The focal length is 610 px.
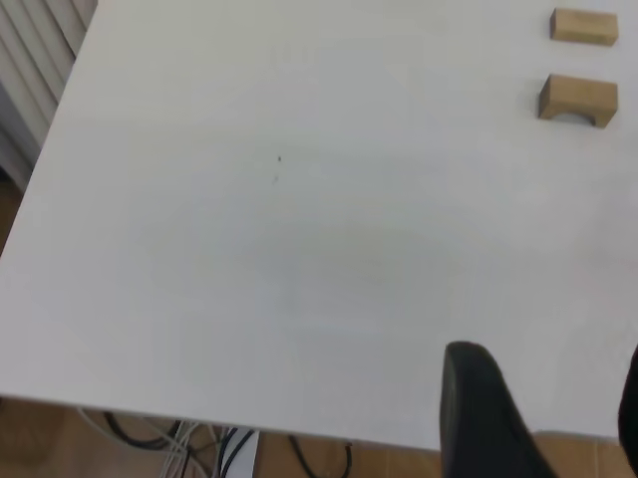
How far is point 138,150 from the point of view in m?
0.557

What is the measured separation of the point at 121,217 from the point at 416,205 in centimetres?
25.5

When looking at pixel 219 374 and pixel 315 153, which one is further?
pixel 315 153

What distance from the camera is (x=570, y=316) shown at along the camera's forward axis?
490 millimetres

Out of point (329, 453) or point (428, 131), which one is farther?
point (329, 453)

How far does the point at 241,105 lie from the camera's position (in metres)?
0.578

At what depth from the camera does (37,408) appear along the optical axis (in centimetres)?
134.5

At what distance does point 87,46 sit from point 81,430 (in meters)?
0.974

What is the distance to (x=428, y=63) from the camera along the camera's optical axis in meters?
0.597

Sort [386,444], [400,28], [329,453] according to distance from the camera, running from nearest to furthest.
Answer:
[386,444] → [400,28] → [329,453]

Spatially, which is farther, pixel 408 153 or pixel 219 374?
pixel 408 153

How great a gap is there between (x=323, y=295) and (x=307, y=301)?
0.55 inches

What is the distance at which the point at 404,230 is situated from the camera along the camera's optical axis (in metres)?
0.522

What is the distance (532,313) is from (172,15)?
45.0 centimetres

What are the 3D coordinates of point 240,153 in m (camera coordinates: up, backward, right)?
(0.084, -0.555, -0.077)

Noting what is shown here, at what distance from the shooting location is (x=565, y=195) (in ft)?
1.756

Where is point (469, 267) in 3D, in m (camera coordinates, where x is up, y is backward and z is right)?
(-0.017, -0.508, 0.119)

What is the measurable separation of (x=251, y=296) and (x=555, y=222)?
0.870 ft

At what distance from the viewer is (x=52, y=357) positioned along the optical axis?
47.8 centimetres

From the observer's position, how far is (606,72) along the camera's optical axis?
0.590 m

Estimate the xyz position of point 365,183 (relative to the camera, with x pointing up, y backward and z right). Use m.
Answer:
(0.056, -0.541, 0.035)

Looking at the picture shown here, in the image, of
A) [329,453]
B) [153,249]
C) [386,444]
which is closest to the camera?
[386,444]

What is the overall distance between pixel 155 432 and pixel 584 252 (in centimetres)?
106.9
